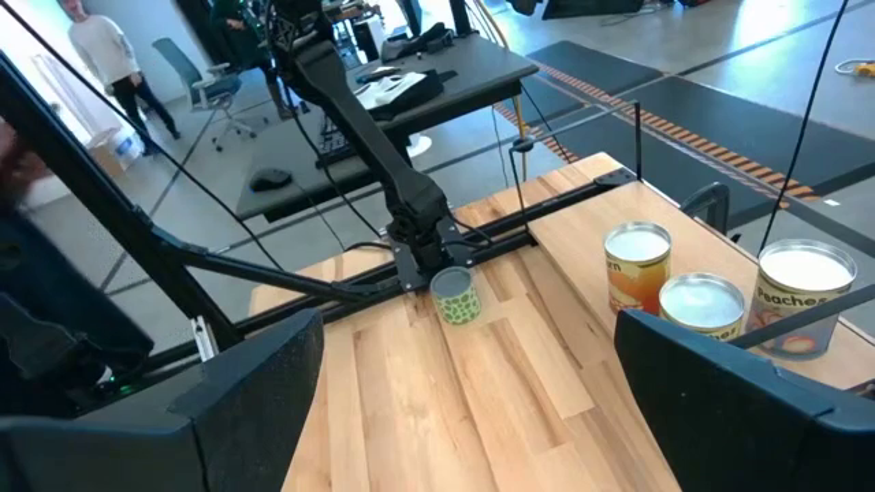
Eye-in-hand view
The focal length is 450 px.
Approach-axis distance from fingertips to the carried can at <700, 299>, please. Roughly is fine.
about 0.27 meters
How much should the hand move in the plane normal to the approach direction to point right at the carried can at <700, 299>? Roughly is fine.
right 0.23 meters and down 0.13 meters
